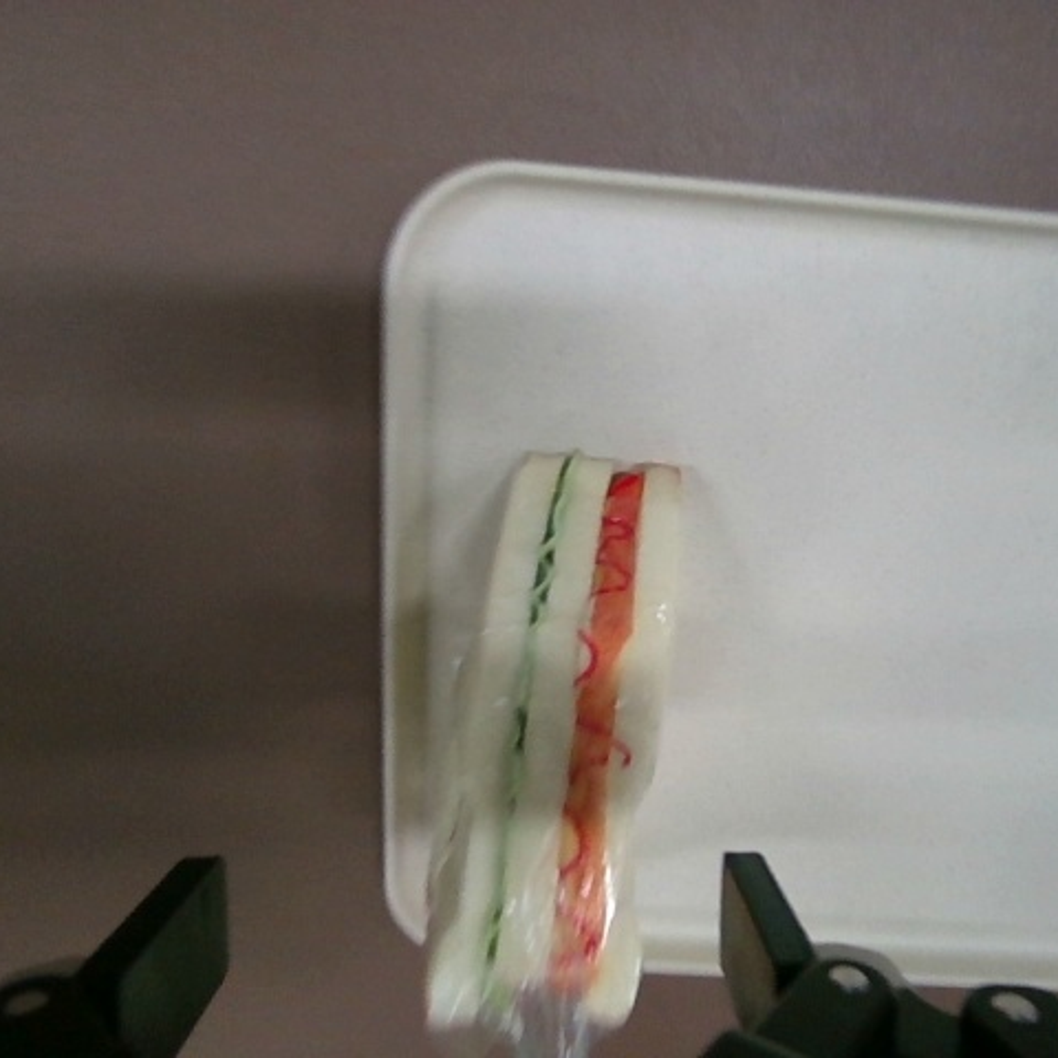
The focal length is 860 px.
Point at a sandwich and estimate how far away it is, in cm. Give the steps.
Position in the image: (552, 739)
Endpoints: (450, 744), (654, 766)
Span in the image = sqrt((654 - 450)**2 + (766 - 744)**2) = 205 px
Physical span ~ 5.2 cm
Depth = focal length * physical span / span in the image = 860 * 5.2 / 205 = 21.8 cm
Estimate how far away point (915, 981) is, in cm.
32.8
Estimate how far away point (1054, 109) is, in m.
0.23
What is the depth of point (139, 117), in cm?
22.9
